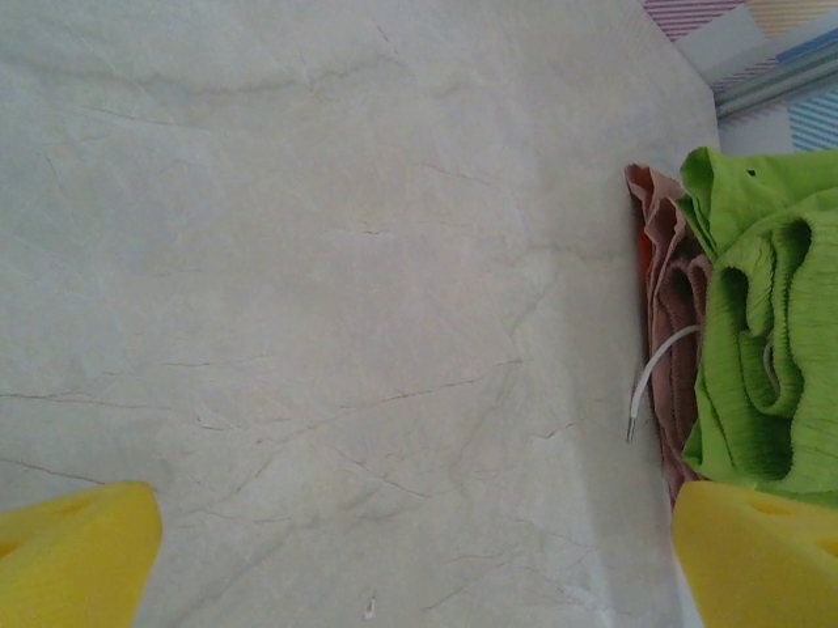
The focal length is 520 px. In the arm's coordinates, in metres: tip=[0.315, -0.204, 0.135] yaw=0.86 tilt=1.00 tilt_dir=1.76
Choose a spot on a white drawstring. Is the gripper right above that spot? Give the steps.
White drawstring: at (659, 353)
Spot straight below the gripper: (177, 487)
Gap right in the picture ≈ 0.356 m
Gap up in the picture ≈ 0.088 m
Picture right, in the arm's axes = (cos(yaw), sin(yaw)) = (cos(0.86), sin(0.86)) = (0.652, 0.758)
Picture up, in the arm's axes = (-sin(yaw), cos(yaw)) = (-0.758, 0.652)
Move = gap right × picture right + gap up × picture up = 0.356 × (0.652, 0.758) + 0.088 × (-0.758, 0.652) = (0.165, 0.327) m
Target = tip + move = (0.315, -0.204) + (0.165, 0.327) = (0.480, 0.123) m
Distance to move = √(0.165² + 0.327²) = 0.366 m
Lined up (within 0.02 m)? 0.366 ≥ 0.02, so no
